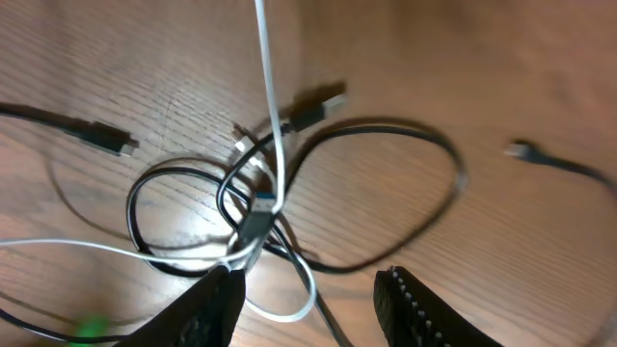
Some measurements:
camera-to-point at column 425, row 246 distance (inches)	9.3
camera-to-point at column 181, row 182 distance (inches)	7.8
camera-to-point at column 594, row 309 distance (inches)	11.3
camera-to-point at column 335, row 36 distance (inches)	6.7
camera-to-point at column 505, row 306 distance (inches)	10.8
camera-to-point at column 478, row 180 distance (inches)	8.5
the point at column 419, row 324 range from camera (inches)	2.8
